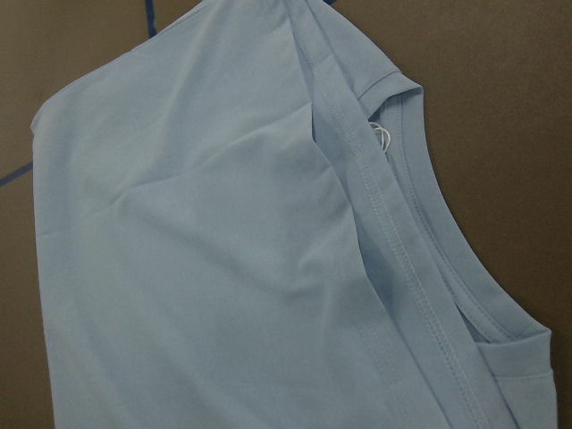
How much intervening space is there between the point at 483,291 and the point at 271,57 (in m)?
0.233

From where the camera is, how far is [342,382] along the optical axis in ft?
0.815

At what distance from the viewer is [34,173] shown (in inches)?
17.12

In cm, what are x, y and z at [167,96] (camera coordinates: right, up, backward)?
(-11.0, 10.7, -38.0)

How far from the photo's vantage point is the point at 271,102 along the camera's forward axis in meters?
0.321

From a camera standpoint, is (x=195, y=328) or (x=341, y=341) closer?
(x=341, y=341)

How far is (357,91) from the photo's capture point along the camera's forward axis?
0.291m

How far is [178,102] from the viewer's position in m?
0.366

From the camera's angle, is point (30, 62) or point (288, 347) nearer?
point (288, 347)

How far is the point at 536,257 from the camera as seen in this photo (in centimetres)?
22.0

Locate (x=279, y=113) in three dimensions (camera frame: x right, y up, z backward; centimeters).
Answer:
(-0.6, 7.6, -31.5)

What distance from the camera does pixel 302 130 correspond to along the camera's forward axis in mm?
293

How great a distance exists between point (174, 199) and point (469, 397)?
0.828ft

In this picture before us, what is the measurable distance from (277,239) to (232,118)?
112 millimetres

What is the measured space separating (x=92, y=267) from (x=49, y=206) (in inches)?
3.74

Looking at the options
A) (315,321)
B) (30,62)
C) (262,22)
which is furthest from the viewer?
(30,62)

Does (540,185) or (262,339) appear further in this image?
(262,339)

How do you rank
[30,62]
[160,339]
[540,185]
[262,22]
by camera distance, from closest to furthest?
[540,185] → [160,339] → [262,22] → [30,62]

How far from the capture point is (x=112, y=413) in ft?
1.057

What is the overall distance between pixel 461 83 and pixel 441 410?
194 mm

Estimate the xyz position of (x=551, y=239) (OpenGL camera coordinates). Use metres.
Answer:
(0.140, -0.014, -0.219)

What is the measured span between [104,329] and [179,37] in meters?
0.274

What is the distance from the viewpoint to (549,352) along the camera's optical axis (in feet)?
0.680
